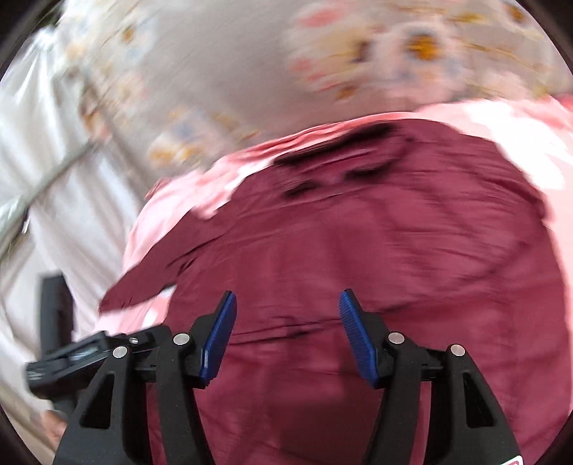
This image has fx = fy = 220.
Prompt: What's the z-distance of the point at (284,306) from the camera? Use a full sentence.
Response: The estimated depth of the point at (284,306) from the camera is 208 millimetres.

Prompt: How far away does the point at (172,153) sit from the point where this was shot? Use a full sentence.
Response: The range from the camera to the point at (172,153) is 588 millimetres.

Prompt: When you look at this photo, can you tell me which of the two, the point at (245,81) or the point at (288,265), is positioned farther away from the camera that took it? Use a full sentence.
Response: Checking the point at (245,81) against the point at (288,265), the farther from the camera turns out to be the point at (245,81).

